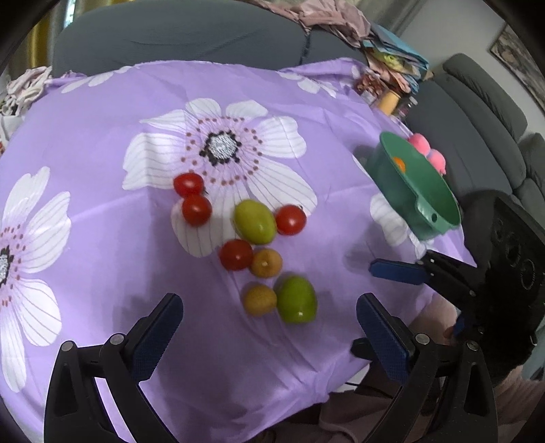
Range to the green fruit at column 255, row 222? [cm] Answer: 17.8 cm.
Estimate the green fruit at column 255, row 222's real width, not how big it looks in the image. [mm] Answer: 35 mm.
